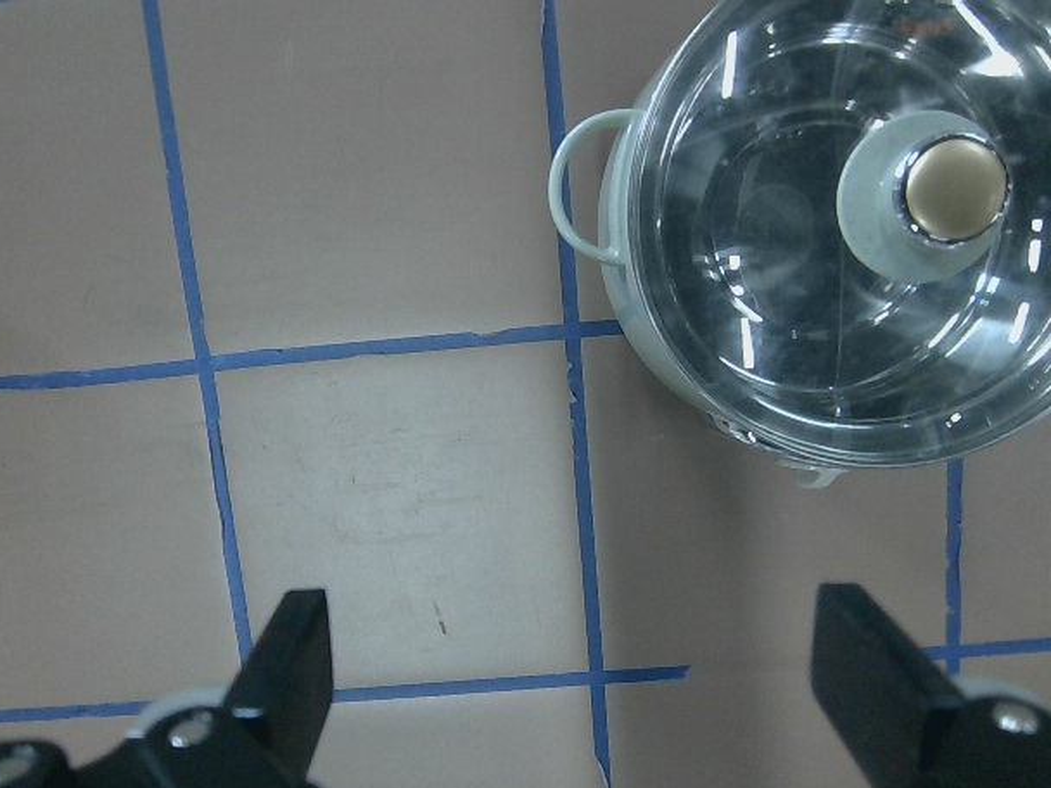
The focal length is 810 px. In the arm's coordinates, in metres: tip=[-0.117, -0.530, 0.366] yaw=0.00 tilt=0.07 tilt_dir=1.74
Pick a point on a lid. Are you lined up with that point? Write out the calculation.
Lid: at (910, 266)
Where the gripper would land: (549, 393)
Gap right in the image ≈ 0.147 m
Gap up in the image ≈ 0.071 m
Image right, in the arm's axes = (cos(yaw), sin(yaw)) = (cos(0.00), sin(0.00)) = (1.000, 0.000)
Image up, in the arm's axes = (-sin(yaw), cos(yaw)) = (0.000, 1.000)
Move = gap right × image right + gap up × image up = 0.147 × (1.000, 0.000) + 0.071 × (0.000, 1.000) = (0.147, 0.071) m
Target = tip + move = (-0.117, -0.530) + (0.147, 0.071) = (0.030, -0.459) m
Length of the move = √(0.147² + 0.071²) = 0.163 m
Lined up (within 0.02 m)? 0.163 ≥ 0.02, so no
